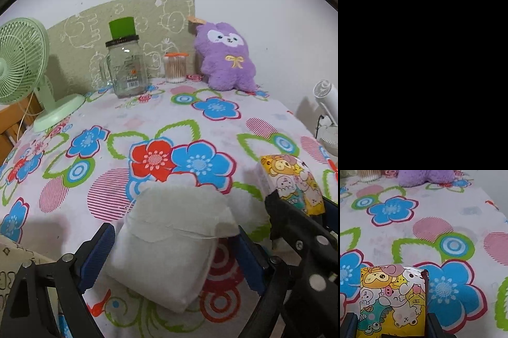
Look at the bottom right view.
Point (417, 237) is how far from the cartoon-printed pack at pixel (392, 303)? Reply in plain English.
Roughly 5.2 inches in a straight line.
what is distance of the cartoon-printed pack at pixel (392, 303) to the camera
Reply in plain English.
Close to 4.5 inches.
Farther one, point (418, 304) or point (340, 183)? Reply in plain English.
Point (340, 183) is more distant.
